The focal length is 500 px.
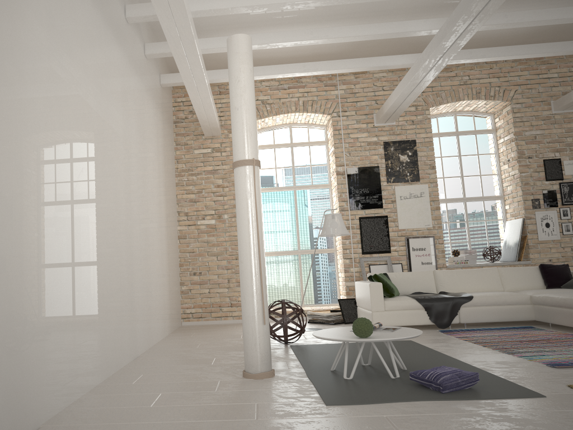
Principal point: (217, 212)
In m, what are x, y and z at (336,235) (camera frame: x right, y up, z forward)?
(1.80, -0.35, 7.59)

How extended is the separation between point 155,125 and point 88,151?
11.2 ft

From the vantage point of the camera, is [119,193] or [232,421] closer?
[232,421]

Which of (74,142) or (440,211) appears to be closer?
(74,142)

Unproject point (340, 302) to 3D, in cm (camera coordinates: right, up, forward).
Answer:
(200, -146, 815)

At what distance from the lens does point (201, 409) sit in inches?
134

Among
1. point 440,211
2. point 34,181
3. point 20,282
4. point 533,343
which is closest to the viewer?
point 20,282

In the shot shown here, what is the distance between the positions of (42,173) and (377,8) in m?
6.20

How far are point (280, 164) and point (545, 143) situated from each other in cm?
475

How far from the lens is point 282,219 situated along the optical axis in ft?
32.4

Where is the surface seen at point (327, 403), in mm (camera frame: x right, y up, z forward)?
(732, -1282, 3342)

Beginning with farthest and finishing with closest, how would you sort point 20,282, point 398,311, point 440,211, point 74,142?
point 440,211 > point 398,311 > point 74,142 > point 20,282

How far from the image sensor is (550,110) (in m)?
9.01

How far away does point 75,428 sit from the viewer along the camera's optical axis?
310 centimetres

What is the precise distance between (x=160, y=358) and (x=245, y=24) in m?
5.25

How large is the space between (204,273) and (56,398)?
18.9 feet

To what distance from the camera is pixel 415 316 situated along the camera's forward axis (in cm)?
676

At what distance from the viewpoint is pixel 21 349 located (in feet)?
9.89

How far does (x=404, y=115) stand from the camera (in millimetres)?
9208

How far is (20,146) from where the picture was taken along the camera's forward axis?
3156 mm

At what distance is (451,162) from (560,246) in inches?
92.9

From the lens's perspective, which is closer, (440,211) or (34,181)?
(34,181)

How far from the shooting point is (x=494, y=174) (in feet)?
31.6
